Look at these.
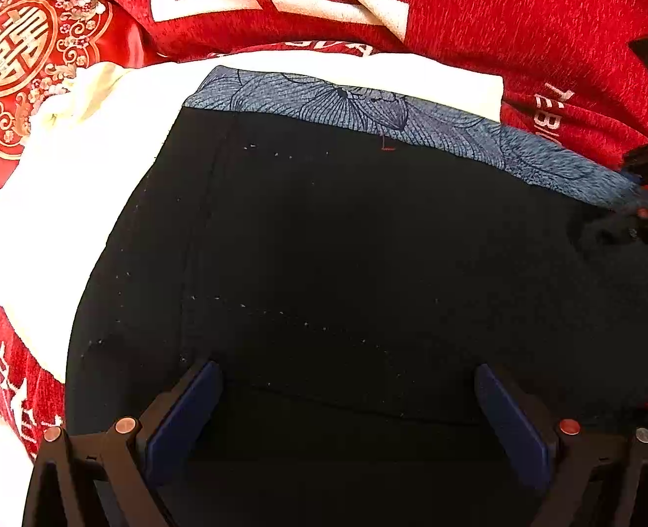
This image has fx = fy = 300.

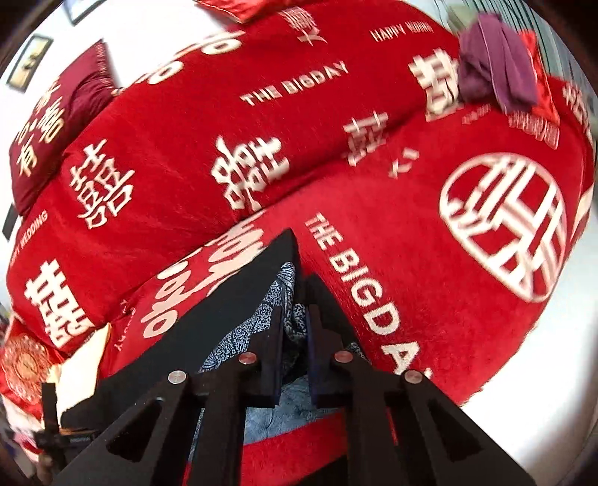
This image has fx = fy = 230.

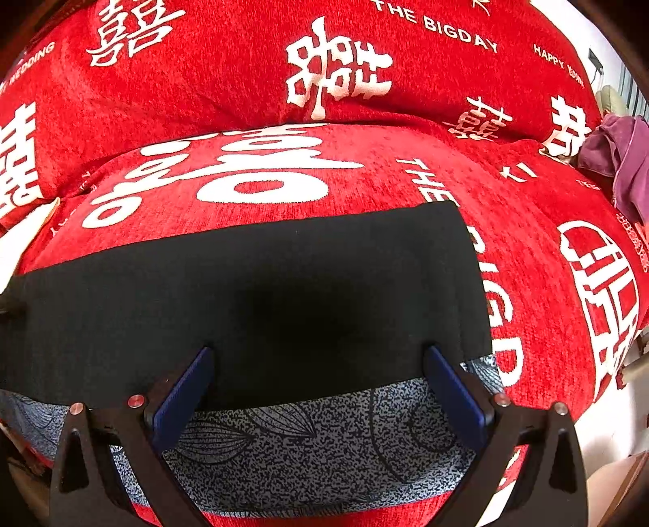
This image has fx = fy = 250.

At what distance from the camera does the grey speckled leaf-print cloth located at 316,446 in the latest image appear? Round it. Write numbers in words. Nine centimetres
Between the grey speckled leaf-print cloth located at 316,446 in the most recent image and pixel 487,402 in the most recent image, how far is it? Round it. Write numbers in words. Seven centimetres
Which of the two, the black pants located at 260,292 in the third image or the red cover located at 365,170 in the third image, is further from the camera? The red cover
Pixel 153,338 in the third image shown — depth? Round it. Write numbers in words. Eleven centimetres
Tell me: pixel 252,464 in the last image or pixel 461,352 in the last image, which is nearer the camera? Pixel 252,464 in the last image
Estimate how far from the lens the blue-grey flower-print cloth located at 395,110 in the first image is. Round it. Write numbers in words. Seventeen centimetres
